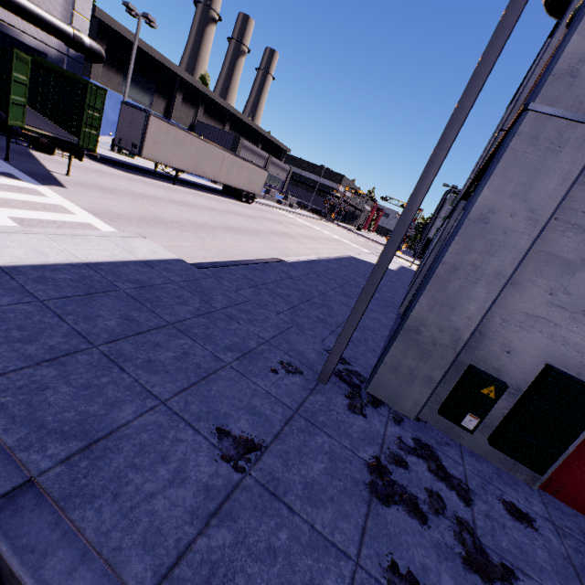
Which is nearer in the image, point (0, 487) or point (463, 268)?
point (0, 487)

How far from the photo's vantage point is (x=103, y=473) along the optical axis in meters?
2.50

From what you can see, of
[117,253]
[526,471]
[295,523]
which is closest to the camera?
[295,523]

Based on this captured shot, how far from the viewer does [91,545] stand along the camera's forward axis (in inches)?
81.0

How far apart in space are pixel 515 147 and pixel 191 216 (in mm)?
13536

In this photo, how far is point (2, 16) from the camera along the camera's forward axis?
1588 cm

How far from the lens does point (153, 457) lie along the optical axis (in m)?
2.78

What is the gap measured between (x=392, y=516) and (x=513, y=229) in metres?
4.05

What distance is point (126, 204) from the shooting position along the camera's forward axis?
11883 millimetres

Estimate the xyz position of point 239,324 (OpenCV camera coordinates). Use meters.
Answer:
(-1.05, 0.63, 5.85)

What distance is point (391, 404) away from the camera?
5.23m

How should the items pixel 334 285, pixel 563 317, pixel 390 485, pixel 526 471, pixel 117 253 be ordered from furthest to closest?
pixel 334 285 > pixel 117 253 > pixel 526 471 > pixel 563 317 > pixel 390 485

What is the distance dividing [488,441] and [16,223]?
34.2ft

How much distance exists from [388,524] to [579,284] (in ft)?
13.5

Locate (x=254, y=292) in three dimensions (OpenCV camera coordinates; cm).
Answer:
(-101, -1, 778)

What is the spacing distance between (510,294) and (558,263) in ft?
2.33

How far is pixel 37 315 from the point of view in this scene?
3881 mm

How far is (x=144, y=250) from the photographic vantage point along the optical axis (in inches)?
291

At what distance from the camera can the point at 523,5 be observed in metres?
3.35

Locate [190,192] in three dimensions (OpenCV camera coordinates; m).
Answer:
(-7.82, -7.68, 22.45)

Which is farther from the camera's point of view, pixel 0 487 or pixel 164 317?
pixel 164 317

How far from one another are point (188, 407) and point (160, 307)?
7.77 ft

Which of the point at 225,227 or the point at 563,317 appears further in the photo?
the point at 225,227
